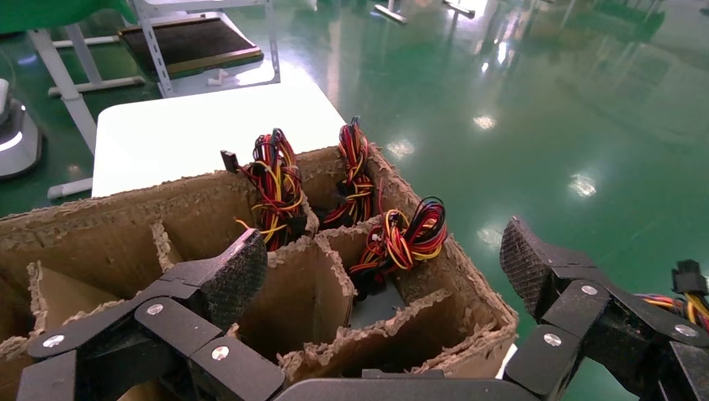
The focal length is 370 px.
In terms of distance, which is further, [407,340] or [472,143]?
[472,143]

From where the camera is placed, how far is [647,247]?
154.5 cm

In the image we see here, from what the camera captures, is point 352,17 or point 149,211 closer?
point 149,211

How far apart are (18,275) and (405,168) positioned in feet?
5.44

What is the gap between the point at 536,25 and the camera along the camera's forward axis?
11.802 ft

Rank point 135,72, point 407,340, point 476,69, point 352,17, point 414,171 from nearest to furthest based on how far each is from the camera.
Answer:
point 407,340 → point 414,171 → point 135,72 → point 476,69 → point 352,17

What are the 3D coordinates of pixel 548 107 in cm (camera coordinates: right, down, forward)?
(127.8, -61.4, 240.1)

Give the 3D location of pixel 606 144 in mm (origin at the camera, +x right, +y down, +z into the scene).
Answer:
(1451, -323, 2087)

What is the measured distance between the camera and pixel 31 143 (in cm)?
164.0

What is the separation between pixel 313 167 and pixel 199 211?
13.0 cm

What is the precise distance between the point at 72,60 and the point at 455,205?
103.01 inches

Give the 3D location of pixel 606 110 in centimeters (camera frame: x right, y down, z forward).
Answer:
(165.1, -58.8, 237.5)

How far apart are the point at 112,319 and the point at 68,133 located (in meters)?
2.29

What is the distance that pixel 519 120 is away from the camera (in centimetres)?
226.1

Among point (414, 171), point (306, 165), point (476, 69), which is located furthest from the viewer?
point (476, 69)

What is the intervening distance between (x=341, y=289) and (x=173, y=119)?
809mm

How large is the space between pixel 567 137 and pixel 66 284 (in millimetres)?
2392

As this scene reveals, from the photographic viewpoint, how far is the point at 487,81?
8.692 feet

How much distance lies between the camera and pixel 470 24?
3510mm

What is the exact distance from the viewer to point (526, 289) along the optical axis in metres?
0.13

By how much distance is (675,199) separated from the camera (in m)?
1.75

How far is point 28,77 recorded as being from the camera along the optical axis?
229.0 cm

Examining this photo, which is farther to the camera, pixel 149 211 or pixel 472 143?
pixel 472 143
